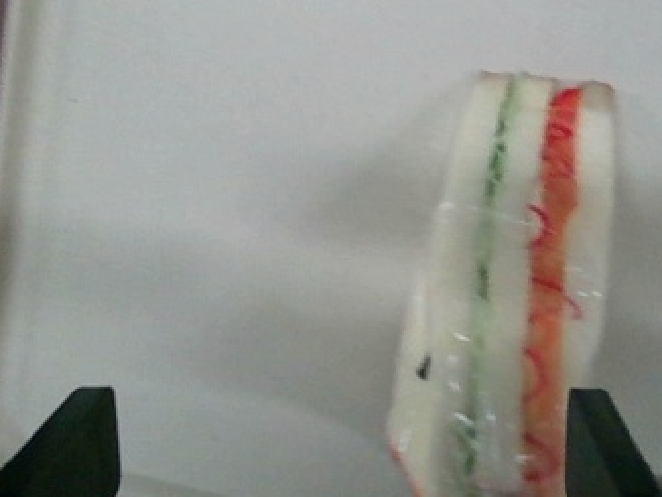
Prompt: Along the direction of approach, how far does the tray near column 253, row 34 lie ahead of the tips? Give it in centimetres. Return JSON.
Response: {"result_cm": 12.5}

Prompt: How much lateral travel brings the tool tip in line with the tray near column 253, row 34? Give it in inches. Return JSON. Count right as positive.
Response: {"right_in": -1.6}

